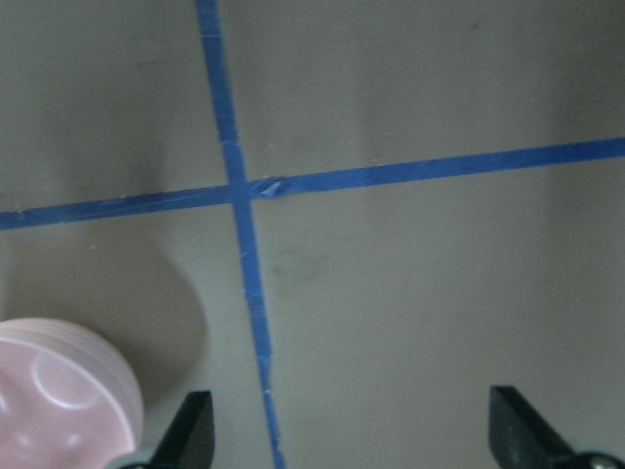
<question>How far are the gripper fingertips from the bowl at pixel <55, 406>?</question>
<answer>20.3 centimetres</answer>
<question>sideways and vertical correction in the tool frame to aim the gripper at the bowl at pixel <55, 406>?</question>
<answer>left by 16.7 centimetres, down by 5.5 centimetres</answer>
